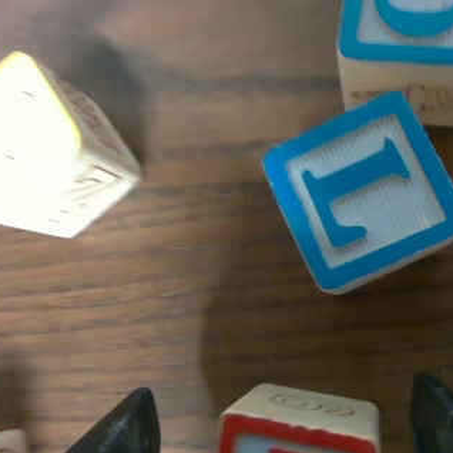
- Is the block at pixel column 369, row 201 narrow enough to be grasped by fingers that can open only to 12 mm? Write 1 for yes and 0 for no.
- 0
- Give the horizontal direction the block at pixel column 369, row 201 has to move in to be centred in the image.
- left
